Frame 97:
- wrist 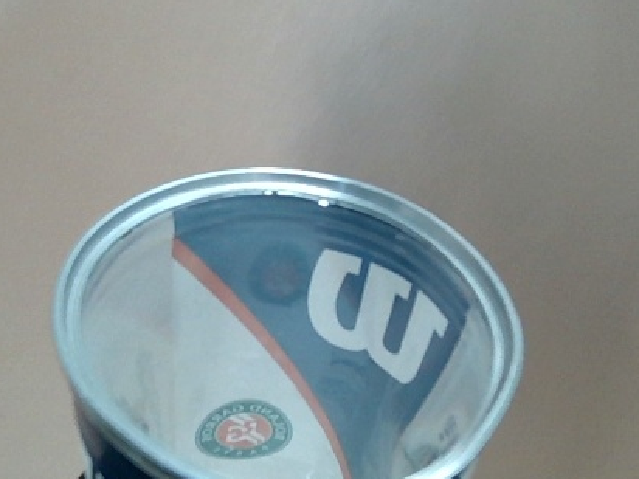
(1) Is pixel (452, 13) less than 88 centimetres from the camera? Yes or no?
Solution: Yes.
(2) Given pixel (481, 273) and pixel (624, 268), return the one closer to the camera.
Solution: Pixel (481, 273).
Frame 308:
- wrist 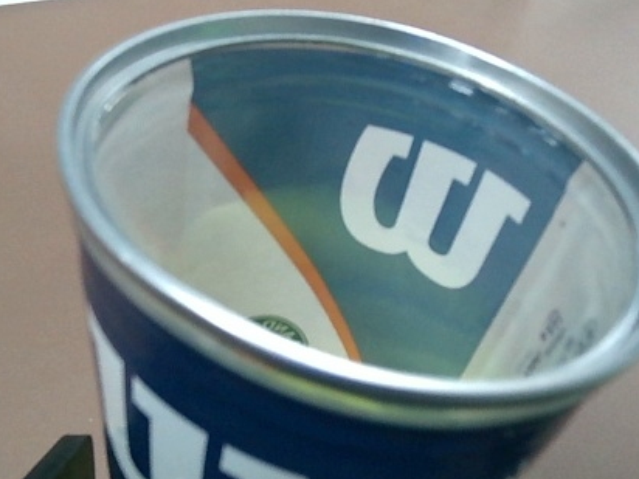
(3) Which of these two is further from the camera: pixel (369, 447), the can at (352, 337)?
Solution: The can at (352, 337).
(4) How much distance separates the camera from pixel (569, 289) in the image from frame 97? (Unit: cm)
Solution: 36 centimetres.
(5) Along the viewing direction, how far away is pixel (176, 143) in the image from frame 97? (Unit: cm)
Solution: 35 centimetres.
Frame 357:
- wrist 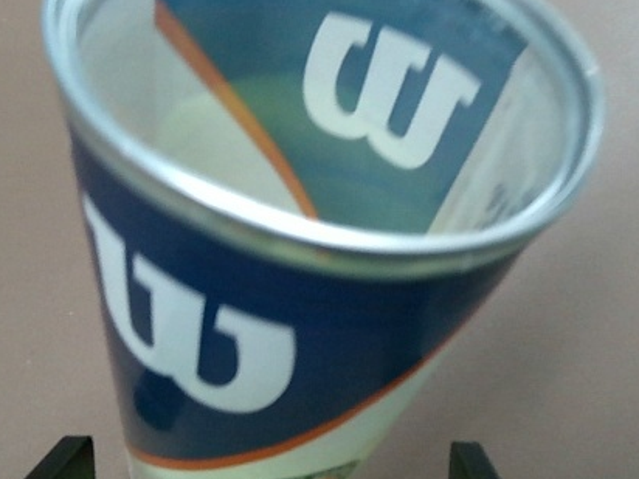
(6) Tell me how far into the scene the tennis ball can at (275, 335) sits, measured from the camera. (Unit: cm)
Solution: 8 centimetres.
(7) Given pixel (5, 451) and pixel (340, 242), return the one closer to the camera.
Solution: Pixel (340, 242).
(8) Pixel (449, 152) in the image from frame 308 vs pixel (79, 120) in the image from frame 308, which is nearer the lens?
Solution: Pixel (79, 120) in the image from frame 308.
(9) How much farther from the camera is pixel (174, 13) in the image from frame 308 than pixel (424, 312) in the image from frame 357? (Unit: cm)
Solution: 49 centimetres.
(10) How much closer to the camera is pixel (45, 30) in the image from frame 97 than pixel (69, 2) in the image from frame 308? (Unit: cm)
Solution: 21 centimetres.
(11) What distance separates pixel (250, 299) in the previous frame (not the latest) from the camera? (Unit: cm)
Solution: 15 centimetres.
